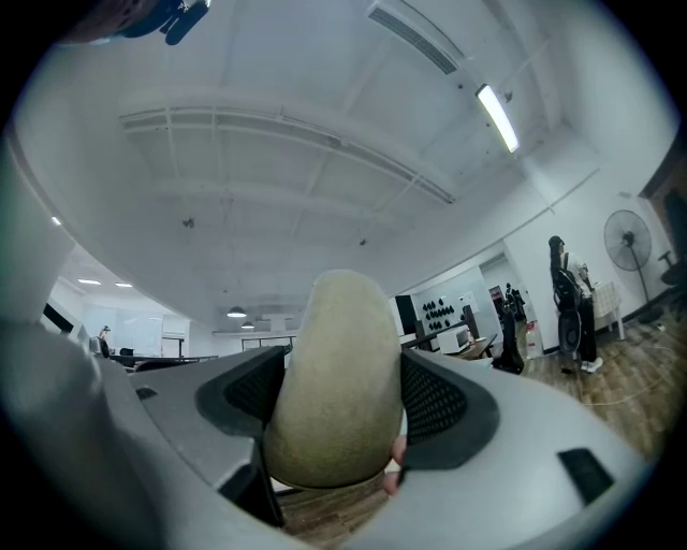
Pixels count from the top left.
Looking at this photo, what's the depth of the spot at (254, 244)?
Approximately 360.8 centimeters.
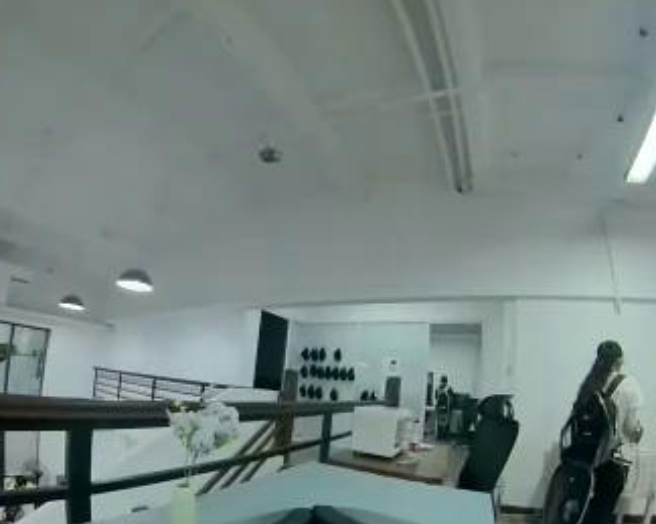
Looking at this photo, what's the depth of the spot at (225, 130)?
Approximately 311.7 centimeters.
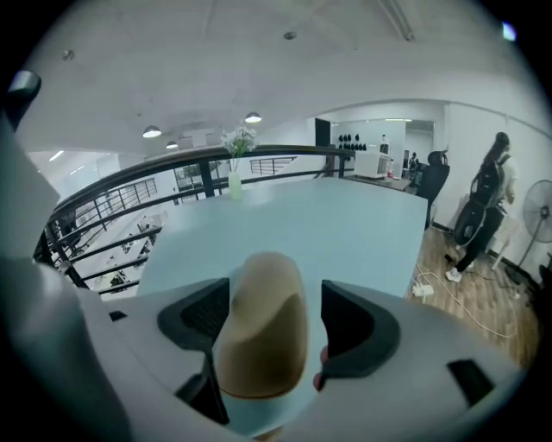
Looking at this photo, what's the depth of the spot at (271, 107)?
Approximately 396.9 centimeters.
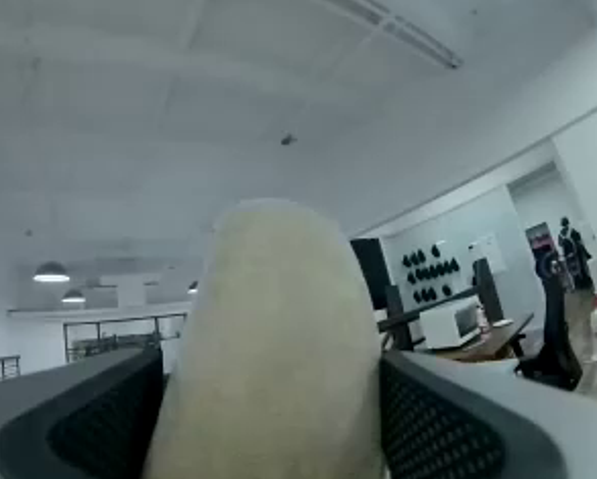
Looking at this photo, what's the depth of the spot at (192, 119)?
Approximately 336.4 centimeters.
